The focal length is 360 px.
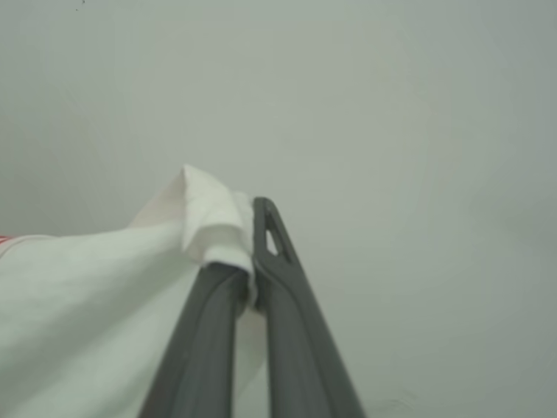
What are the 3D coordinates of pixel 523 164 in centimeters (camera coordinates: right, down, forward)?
(30.8, -5.6, 46.9)

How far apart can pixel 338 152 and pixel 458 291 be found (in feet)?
0.84

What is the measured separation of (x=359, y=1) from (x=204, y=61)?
0.691ft

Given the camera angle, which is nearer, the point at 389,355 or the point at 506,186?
the point at 506,186

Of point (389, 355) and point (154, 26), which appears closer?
point (154, 26)

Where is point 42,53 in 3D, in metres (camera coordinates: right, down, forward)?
(-0.344, -0.227, 0.477)

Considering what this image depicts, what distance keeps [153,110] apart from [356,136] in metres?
0.28

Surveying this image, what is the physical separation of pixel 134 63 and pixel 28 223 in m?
0.31

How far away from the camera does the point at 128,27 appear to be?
461mm

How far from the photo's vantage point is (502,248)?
0.50 meters

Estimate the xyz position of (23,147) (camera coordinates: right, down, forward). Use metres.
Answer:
(-0.394, -0.094, 0.512)

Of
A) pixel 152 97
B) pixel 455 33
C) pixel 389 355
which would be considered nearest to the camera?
pixel 455 33

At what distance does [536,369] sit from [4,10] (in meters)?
0.93

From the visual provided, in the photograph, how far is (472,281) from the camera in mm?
516

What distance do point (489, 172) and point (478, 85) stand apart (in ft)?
0.36

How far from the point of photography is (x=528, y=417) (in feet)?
1.84

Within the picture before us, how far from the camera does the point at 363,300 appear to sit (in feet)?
1.76

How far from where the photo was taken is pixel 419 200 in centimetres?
49.4

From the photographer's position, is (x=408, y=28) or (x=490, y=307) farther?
(x=490, y=307)

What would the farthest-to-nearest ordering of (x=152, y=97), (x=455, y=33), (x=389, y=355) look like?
(x=389, y=355)
(x=152, y=97)
(x=455, y=33)

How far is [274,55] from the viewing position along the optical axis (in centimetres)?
46.0

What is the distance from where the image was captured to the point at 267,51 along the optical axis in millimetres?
459

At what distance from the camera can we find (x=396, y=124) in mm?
471
